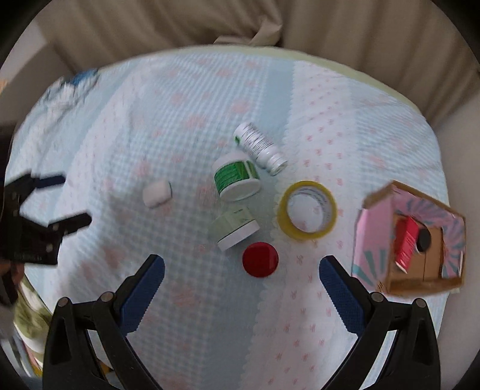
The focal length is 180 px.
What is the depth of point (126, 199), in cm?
30.5
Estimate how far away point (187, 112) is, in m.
0.37
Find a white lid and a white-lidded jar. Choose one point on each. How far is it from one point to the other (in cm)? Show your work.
White lid: pixel (237, 236), depth: about 23.8 cm
White-lidded jar: pixel (235, 176), depth: about 25.9 cm
Difference across the image: about 8.1 cm
Depth difference = 25.9 - 23.8 = 2.1 cm
Straight-line distance = sqrt(difference across the image^2 + depth difference^2) = sqrt(8.1^2 + 2.1^2) = 8.4 cm
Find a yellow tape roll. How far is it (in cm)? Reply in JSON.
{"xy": [310, 188], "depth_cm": 28.7}
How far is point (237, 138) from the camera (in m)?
0.32
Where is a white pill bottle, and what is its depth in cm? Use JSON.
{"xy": [267, 156], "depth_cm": 29.3}
